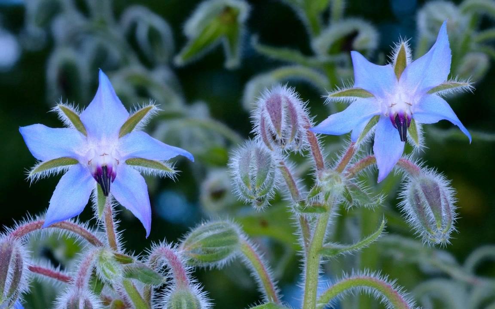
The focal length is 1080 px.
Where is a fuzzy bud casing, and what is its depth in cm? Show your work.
Location: (429, 207)
Opposite edges: (420, 174), (440, 243)
Size in the image = sqrt((440 - 420)**2 + (243 - 174)**2) = 72 px
Real size ~ 1.1 cm
Distance = focal length * real size / size in the image = 1080 * 1.1 / 72 = 16.5 cm
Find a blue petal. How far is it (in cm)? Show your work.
Location: (148, 148)
Opposite edges: (120, 143), (192, 156)
Size in the image = sqrt((192 - 120)**2 + (156 - 143)**2) = 73 px
Real size ~ 1.1 cm
Distance = focal length * real size / size in the image = 1080 * 1.1 / 73 = 16.3 cm
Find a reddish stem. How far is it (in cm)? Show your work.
Location: (57, 225)
Opposite edges: (12, 231), (102, 243)
Size in the image = sqrt((102 - 12)**2 + (243 - 231)**2) = 91 px
Real size ~ 1.4 cm
Distance = focal length * real size / size in the image = 1080 * 1.4 / 91 = 16.6 cm
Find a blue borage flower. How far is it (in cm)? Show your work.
Location: (99, 156)
Opposite edges: (32, 155), (191, 156)
Size in the image = sqrt((191 - 32)**2 + (156 - 155)**2) = 159 px
Real size ~ 2.3 cm
Distance = focal length * real size / size in the image = 1080 * 2.3 / 159 = 15.6 cm
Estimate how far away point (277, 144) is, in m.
0.166
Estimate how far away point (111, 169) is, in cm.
16.0
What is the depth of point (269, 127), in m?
0.167
